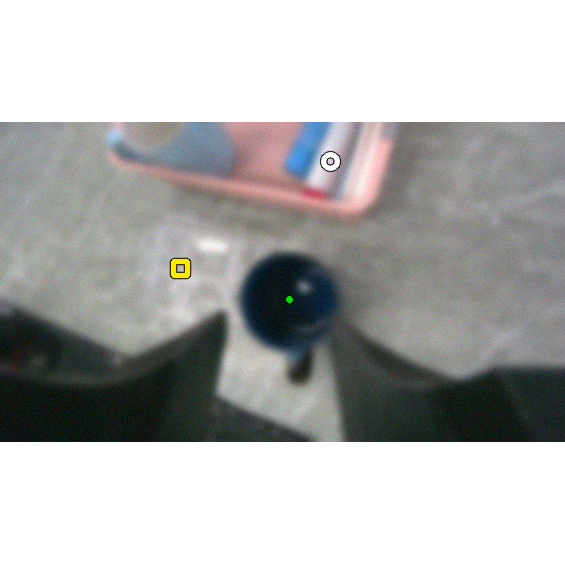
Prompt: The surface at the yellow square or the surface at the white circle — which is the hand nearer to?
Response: The surface at the yellow square

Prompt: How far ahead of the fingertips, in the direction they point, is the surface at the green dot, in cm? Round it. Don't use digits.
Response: Twelve centimetres

